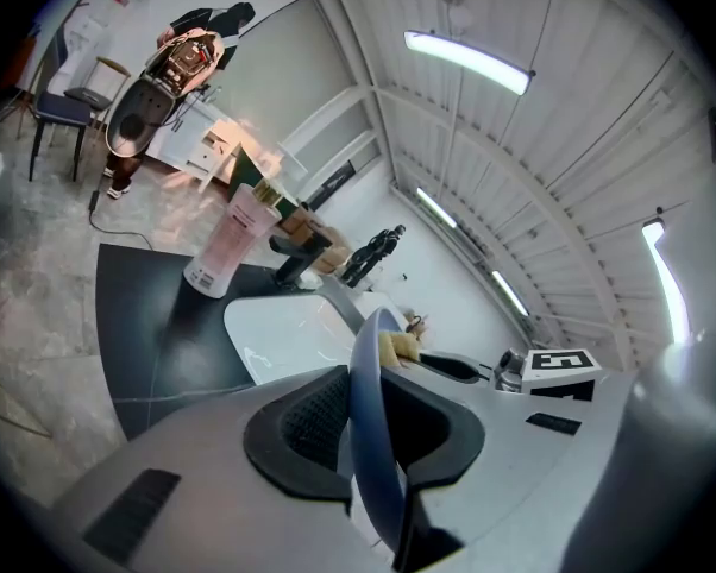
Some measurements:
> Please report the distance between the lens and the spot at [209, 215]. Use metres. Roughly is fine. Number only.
1.5
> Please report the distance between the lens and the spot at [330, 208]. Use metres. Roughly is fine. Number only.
3.8
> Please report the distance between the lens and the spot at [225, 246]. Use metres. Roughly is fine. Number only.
0.2
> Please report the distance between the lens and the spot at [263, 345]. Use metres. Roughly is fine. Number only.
0.3
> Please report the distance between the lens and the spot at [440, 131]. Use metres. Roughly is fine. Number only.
2.0
